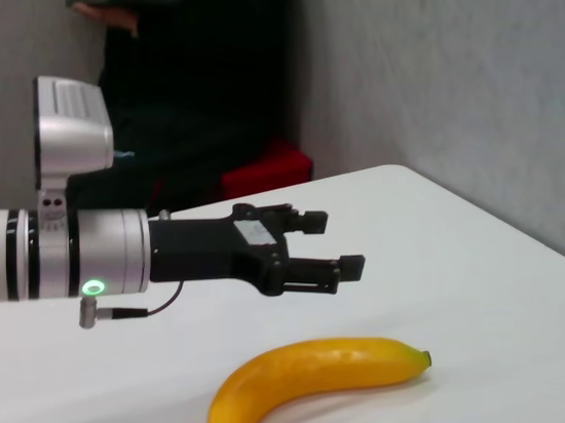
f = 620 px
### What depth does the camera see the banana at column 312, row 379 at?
20.2in

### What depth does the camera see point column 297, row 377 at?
20.2in

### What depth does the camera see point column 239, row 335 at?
24.0in

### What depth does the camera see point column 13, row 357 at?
24.0in

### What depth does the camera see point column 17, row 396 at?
22.0in

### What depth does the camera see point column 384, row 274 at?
26.7in

